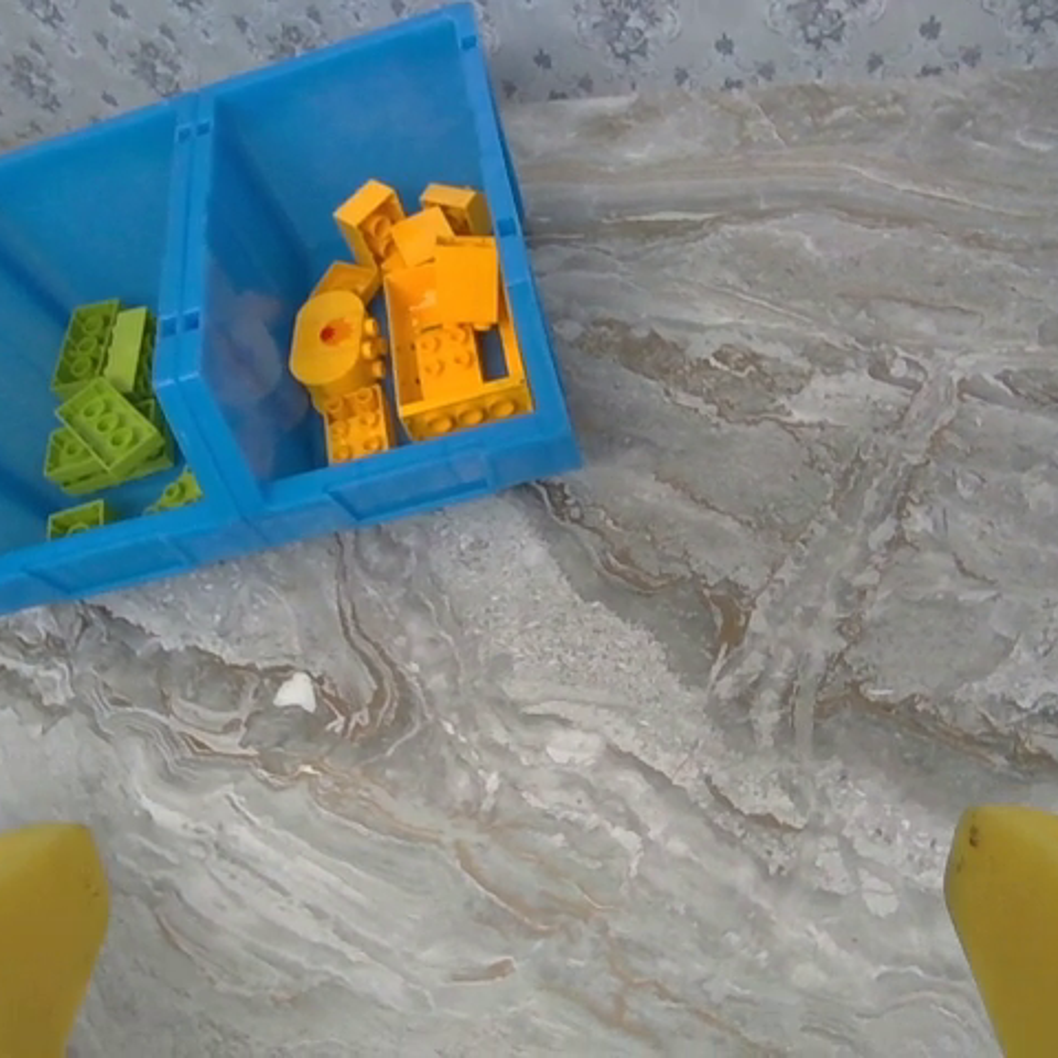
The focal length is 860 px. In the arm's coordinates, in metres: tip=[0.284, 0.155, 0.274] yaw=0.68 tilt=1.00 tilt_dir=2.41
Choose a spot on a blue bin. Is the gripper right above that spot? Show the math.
Blue bin: at (188, 208)
Spot straight below the gripper: (695, 985)
Gap right in the picture ≈ -0.190 m
Gap up in the picture ≈ 0.326 m
Picture right, in the arm's axes = (cos(yaw), sin(yaw)) = (cos(0.68), sin(0.68)) = (0.778, 0.629)
Picture up, in the arm's axes = (-sin(yaw), cos(yaw)) = (-0.629, 0.778)
Move = gap right × picture right + gap up × picture up = -0.190 × (0.778, 0.629) + 0.326 × (-0.629, 0.778) = (-0.353, 0.134) m
Goal = tip + move = (0.284, 0.155) + (-0.353, 0.134) = (-0.069, 0.289) m
Distance to move = √((-0.353)² + 0.134²) = 0.378 m
Lined up (within 0.02 m)? 0.378 ≥ 0.02, so no
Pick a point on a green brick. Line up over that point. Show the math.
Green brick: at (113, 430)
Spot straight below the gripper: (695, 985)
Gap right in the picture ≈ -0.267 m
Gap up in the picture ≈ 0.262 m
Picture right, in the arm's axes = (cos(yaw), sin(yaw)) = (cos(0.68), sin(0.68)) = (0.778, 0.629)
Picture up, in the arm's axes = (-sin(yaw), cos(yaw)) = (-0.629, 0.778)
Move = gap right × picture right + gap up × picture up = -0.267 × (0.778, 0.629) + 0.262 × (-0.629, 0.778) = (-0.373, 0.036) m
Goal = tip + move = (0.284, 0.155) + (-0.373, 0.036) = (-0.089, 0.191) m
Distance to move = √((-0.373)² + 0.036²) = 0.375 m
Lined up before the move (within 0.02 m)? 0.375 ≥ 0.02, so no
